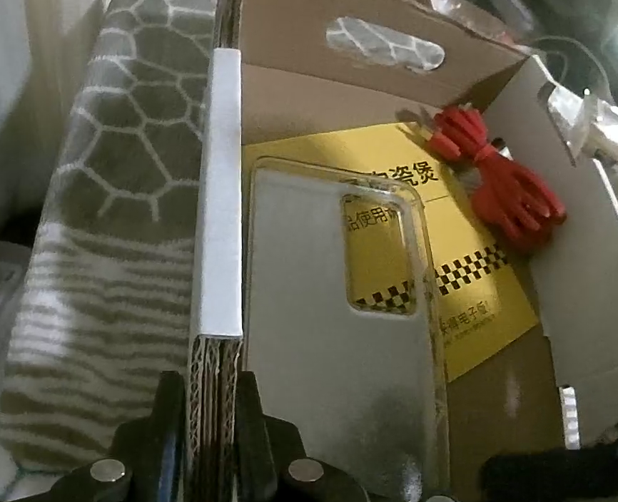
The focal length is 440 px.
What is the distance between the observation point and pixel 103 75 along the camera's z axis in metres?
0.194

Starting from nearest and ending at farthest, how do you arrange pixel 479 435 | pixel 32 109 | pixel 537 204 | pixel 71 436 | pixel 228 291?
pixel 228 291 < pixel 71 436 < pixel 479 435 < pixel 537 204 < pixel 32 109

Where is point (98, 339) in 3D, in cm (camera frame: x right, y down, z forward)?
(-7.3, 3.1, 14.1)

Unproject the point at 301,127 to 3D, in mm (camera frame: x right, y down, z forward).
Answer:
(-2, -59, 207)

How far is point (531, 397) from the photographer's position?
0.185 metres

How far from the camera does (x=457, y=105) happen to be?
25.9cm

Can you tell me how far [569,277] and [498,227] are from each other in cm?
4.7

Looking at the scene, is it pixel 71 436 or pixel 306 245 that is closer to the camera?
pixel 71 436

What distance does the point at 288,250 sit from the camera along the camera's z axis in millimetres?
171

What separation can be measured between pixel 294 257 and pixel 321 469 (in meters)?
0.100

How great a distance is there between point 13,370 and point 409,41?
0.790ft

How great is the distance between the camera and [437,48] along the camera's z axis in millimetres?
221

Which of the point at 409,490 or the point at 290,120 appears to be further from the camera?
the point at 290,120

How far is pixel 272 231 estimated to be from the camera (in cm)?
17.2

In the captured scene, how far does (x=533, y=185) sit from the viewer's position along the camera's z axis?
206mm

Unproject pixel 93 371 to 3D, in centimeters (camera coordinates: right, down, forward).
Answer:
(-7.3, 4.2, 13.5)

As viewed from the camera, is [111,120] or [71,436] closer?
[71,436]

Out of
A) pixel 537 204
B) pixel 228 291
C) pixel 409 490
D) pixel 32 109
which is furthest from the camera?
pixel 32 109

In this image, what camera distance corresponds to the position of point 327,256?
0.578 feet

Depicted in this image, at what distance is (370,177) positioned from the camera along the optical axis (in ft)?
0.674

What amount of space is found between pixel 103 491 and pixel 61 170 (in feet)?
0.480

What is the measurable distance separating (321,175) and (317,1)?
0.088 metres

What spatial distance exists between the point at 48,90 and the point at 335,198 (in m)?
0.316
